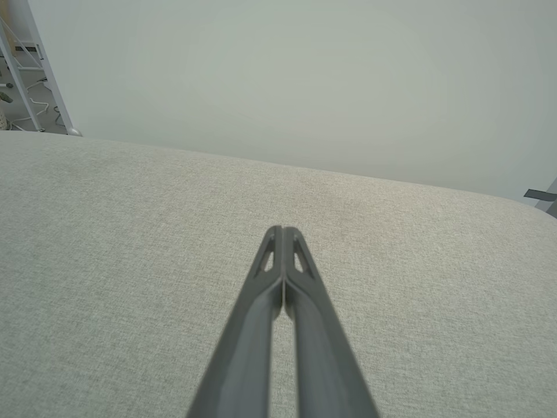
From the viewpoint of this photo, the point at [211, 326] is 8.8 inches away.
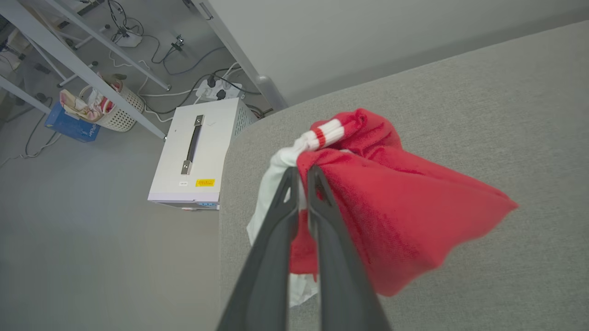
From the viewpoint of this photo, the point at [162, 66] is 48.5 inches away.
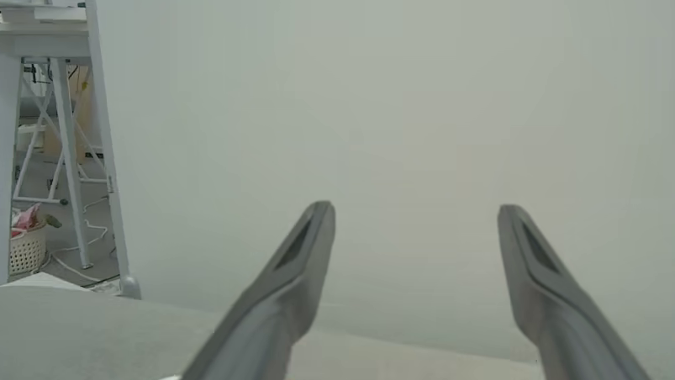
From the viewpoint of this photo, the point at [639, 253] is 20.3 inches away.
